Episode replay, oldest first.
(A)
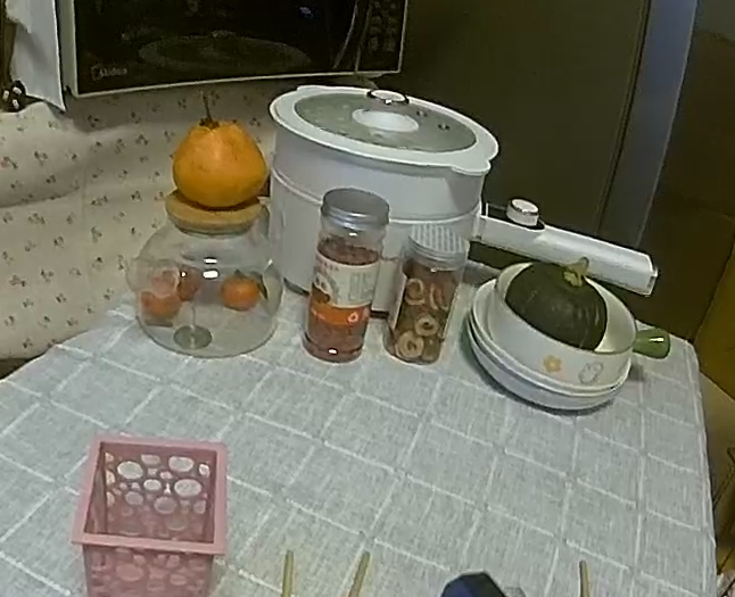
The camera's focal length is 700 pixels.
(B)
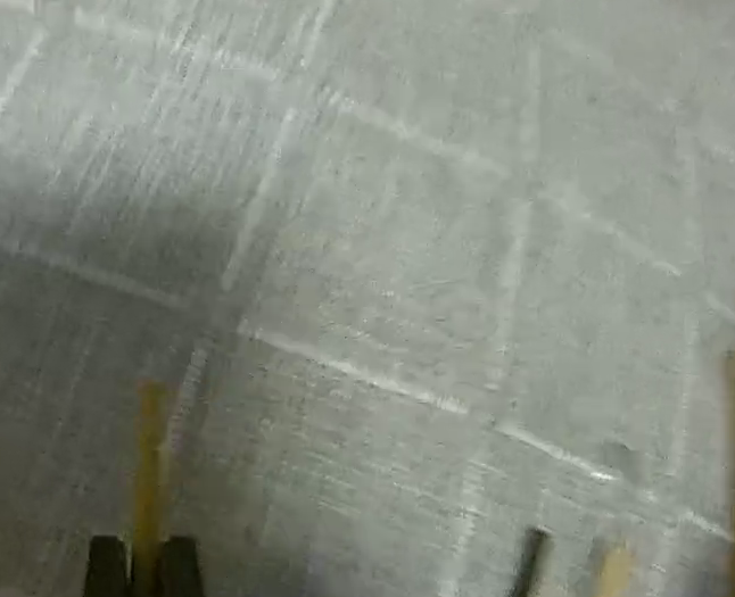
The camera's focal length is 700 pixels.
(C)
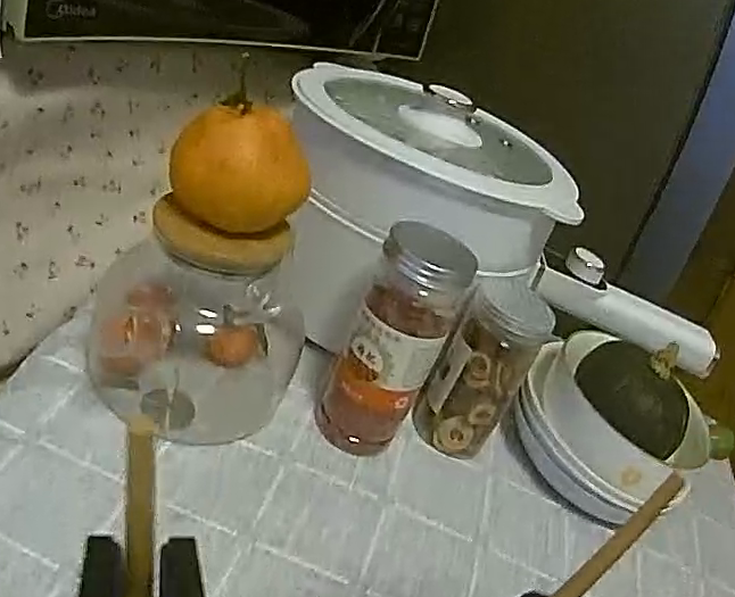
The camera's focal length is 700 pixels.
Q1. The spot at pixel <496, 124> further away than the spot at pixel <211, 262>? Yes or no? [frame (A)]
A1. yes

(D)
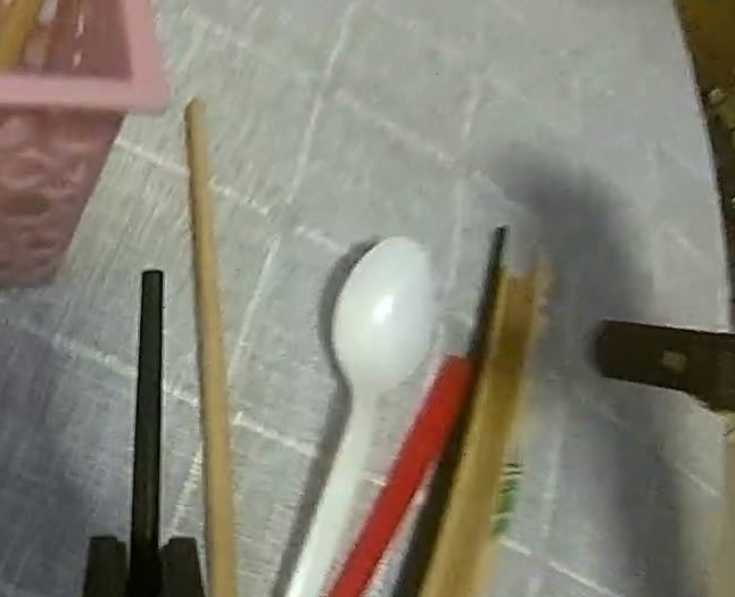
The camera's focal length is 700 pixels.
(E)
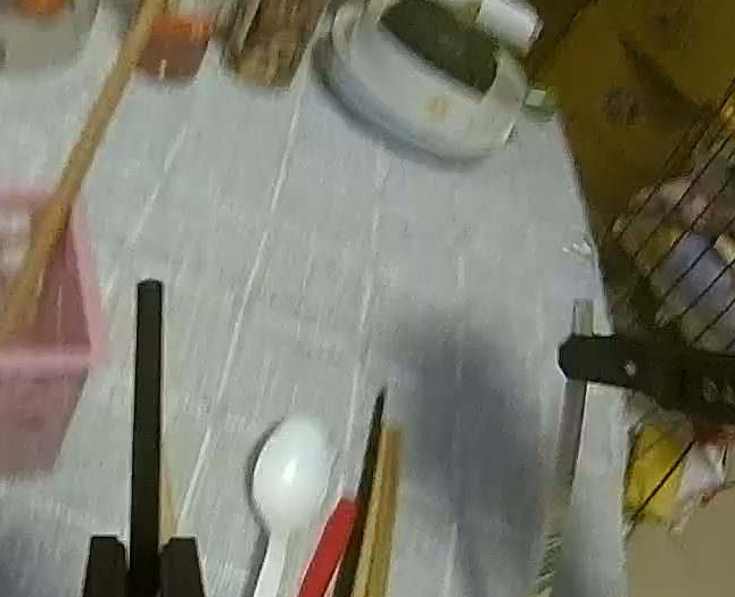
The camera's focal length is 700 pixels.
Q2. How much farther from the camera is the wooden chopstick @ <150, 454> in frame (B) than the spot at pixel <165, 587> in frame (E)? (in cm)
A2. 5.0

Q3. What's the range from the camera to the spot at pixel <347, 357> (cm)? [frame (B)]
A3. 17.4

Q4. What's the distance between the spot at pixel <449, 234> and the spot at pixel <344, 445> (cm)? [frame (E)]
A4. 21.7

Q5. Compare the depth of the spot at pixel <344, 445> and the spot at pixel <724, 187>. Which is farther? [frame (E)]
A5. spot at pixel <724, 187>

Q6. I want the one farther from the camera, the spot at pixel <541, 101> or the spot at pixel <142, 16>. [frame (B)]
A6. spot at pixel <541, 101>

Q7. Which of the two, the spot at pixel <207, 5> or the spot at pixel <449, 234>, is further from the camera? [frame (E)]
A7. spot at pixel <449, 234>

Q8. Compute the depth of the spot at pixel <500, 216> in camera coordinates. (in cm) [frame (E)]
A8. 56.7

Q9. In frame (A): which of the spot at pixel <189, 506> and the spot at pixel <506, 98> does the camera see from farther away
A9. spot at pixel <506, 98>

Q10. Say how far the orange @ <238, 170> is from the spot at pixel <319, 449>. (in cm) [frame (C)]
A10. 19.4

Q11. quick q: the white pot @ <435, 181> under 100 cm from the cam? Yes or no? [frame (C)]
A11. yes

